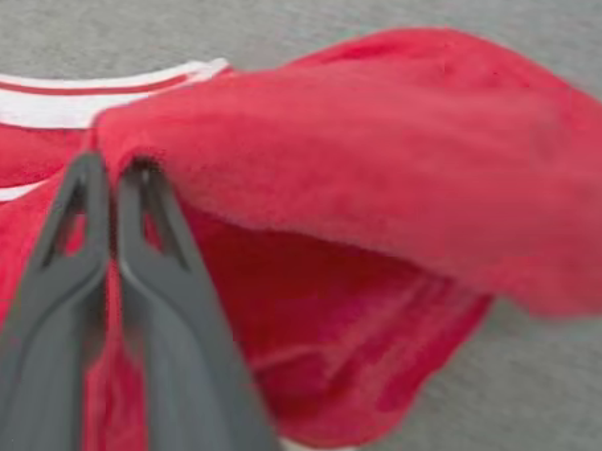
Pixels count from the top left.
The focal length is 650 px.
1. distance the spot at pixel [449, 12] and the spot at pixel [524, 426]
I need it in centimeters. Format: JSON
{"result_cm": 14.3}
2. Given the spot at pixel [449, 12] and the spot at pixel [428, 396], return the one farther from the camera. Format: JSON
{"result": "spot at pixel [449, 12]"}
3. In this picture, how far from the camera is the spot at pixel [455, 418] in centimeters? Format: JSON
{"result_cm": 20.6}
